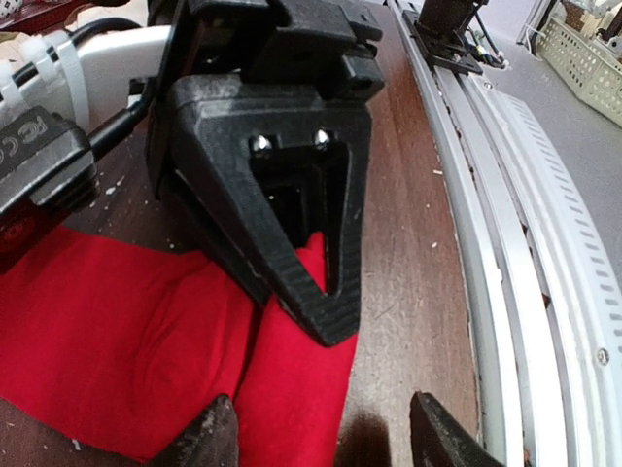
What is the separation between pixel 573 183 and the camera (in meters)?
0.22

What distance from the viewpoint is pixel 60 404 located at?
0.08 meters

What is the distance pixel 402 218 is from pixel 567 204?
149mm

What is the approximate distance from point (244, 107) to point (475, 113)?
247 millimetres

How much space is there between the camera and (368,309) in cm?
13.3

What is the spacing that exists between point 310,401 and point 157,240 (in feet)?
0.32

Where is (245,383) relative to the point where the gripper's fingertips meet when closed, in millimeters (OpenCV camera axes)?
(-24, -8, 1)

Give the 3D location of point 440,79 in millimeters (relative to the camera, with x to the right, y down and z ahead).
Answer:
(117, -158, 276)

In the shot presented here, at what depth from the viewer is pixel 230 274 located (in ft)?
0.37

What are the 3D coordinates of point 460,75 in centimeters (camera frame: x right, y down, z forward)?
(15.0, -17.8, 29.6)

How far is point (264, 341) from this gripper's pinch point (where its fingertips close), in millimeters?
29

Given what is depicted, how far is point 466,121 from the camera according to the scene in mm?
237

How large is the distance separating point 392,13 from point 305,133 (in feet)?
1.53

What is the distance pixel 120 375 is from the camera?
94mm

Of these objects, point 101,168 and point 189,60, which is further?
point 101,168

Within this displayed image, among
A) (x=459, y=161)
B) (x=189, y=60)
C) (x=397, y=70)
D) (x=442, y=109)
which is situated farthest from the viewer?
(x=397, y=70)

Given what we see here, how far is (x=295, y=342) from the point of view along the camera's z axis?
0.313ft

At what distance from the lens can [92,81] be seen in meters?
0.07

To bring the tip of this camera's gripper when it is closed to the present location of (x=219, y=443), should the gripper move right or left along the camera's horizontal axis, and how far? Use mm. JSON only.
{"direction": "left", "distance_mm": 29}

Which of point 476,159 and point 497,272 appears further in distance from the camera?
point 476,159

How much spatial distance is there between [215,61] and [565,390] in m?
0.20

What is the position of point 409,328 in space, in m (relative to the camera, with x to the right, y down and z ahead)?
(0.038, 0.036, 0.131)

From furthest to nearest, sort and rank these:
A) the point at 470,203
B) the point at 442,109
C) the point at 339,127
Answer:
the point at 442,109
the point at 470,203
the point at 339,127

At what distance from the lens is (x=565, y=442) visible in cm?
10.4

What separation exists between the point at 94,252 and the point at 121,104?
0.211 ft

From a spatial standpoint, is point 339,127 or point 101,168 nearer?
point 339,127

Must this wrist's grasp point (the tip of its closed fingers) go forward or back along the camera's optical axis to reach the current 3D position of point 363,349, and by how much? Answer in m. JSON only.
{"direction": "forward", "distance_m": 0.029}
